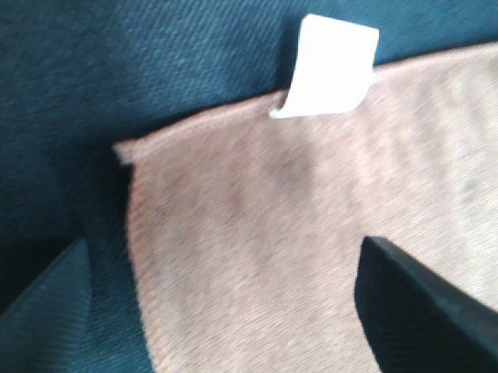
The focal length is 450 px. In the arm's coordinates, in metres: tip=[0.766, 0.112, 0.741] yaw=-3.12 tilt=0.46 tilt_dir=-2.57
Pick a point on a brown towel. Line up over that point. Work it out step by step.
Brown towel: at (253, 208)
Going straight down, the gripper lands at: (216, 263)
Gap right in the picture ≈ 0.012 m
Gap up in the picture ≈ 0.015 m
Picture right, in the arm's axes = (cos(yaw), sin(yaw)) = (cos(-3.12), sin(-3.12)) = (-1.000, -0.022)
Picture up, in the arm's axes = (-sin(yaw), cos(yaw)) = (0.022, -1.000)
Move = gap right · picture right + gap up · picture up = 0.012 · (-1.000, -0.022) + 0.015 · (0.022, -1.000) = (-0.012, -0.015) m
New position = tip + move = (0.766, 0.112) + (-0.012, -0.015) = (0.754, 0.097) m
Length of the move = √((-0.012)² + (-0.015)²) = 0.019 m
Lined up before moving (within 0.02 m)? 0.019 < 0.02, so yes
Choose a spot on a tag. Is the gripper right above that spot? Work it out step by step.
Tag: at (336, 49)
Going straight down, the gripper lands at: (216, 263)
Gap right in the picture ≈ 0.040 m
Gap up in the picture ≈ 0.061 m
Picture right, in the arm's axes = (cos(yaw), sin(yaw)) = (cos(-3.12), sin(-3.12)) = (-1.000, -0.022)
Picture up, in the arm's axes = (-sin(yaw), cos(yaw)) = (0.022, -1.000)
Move = gap right · picture right + gap up · picture up = 0.040 · (-1.000, -0.022) + 0.061 · (0.022, -1.000) = (-0.039, -0.062) m
New position = tip + move = (0.766, 0.112) + (-0.039, -0.062) = (0.727, 0.050) m
Length of the move = √((-0.039)² + (-0.062)²) = 0.073 m
Lined up (within 0.02 m)? 0.073 ≥ 0.02, so no
